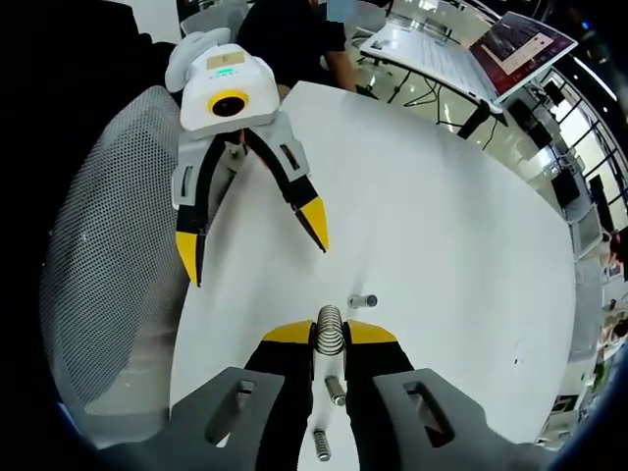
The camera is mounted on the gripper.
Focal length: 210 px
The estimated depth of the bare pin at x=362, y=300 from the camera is 7.4 inches.
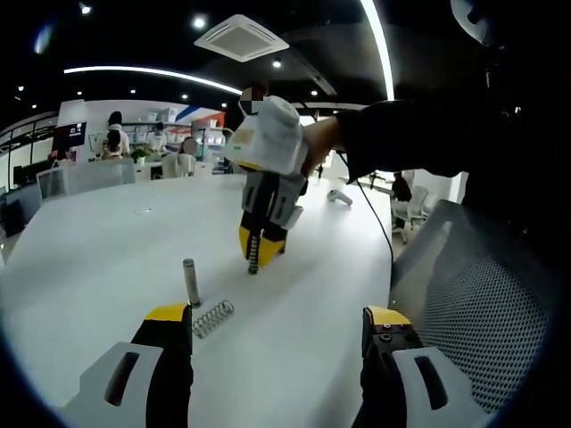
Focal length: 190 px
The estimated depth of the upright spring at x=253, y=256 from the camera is 10.1 inches.
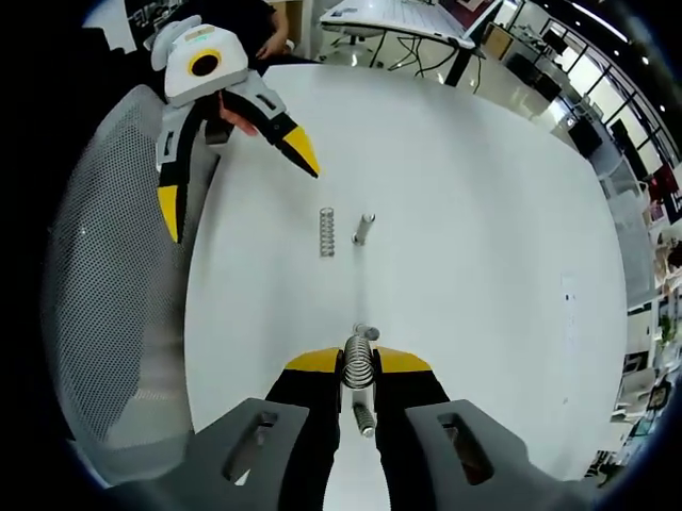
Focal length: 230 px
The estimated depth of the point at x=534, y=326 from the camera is 9.4 inches.
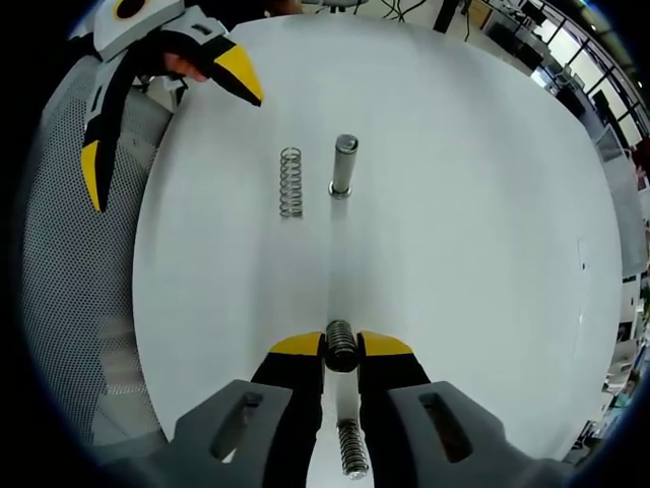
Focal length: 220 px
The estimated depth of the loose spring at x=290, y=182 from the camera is 6.1 inches.
